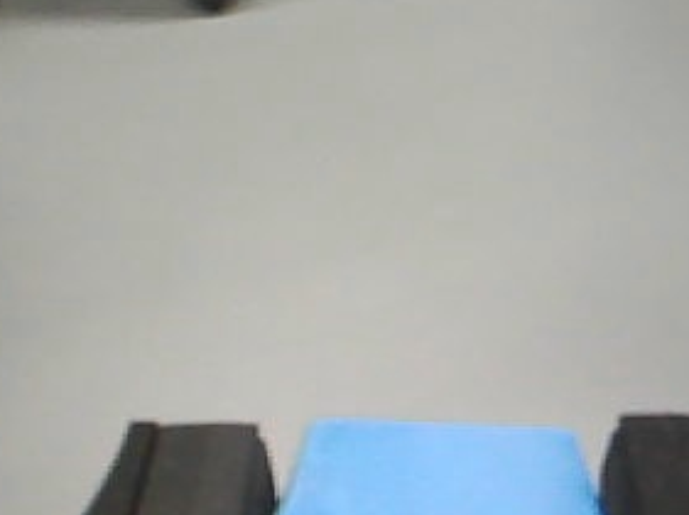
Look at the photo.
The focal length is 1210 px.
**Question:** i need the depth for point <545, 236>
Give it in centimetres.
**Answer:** roughly 154.5 cm

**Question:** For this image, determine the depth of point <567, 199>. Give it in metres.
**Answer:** roughly 1.580 m

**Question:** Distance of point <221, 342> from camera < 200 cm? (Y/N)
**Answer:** Y

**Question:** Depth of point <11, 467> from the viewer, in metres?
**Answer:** roughly 1.418 m

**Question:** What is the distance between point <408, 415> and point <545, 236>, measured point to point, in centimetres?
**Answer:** roughly 31.0 cm

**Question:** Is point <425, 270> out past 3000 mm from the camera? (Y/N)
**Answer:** N

